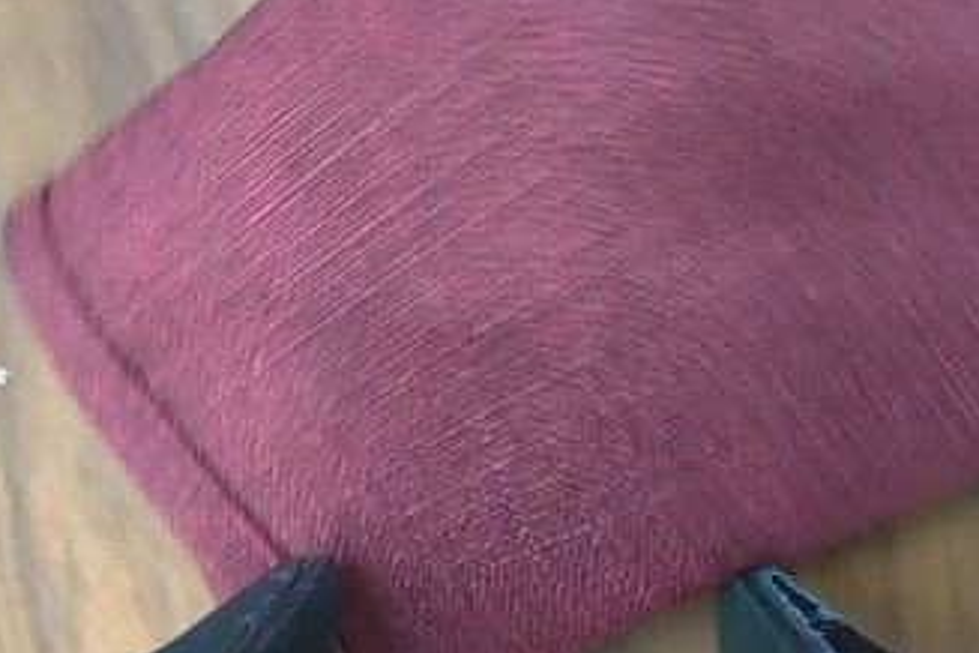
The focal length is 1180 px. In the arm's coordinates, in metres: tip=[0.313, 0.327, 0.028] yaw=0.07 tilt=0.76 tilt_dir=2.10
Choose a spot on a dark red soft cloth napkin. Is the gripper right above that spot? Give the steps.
Dark red soft cloth napkin: pixel (851, 91)
Going straight down, the gripper lands at: (522, 579)
Gap right in the image ≈ 0.037 m
Gap up in the image ≈ 0.059 m
Image right, in the arm's axes = (cos(yaw), sin(yaw)) = (cos(0.07), sin(0.07)) = (0.998, 0.070)
Image up, in the arm's axes = (-sin(yaw), cos(yaw)) = (-0.070, 0.998)
Move = gap right × image right + gap up × image up = 0.037 × (0.998, 0.070) + 0.059 × (-0.070, 0.998) = (0.033, 0.061) m
Goal = tip + move = (0.313, 0.327) + (0.033, 0.061) = (0.346, 0.388) m
Length of the move = √(0.033² + 0.061²) = 0.069 m
Lined up (within 0.02 m)? 0.069 ≥ 0.02, so no
